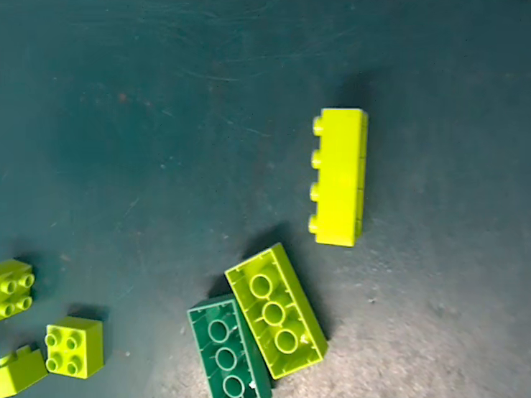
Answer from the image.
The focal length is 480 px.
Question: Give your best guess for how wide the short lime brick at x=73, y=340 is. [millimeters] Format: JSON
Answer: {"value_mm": 38}

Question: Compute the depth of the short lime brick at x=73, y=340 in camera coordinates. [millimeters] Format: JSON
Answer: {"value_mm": 318}

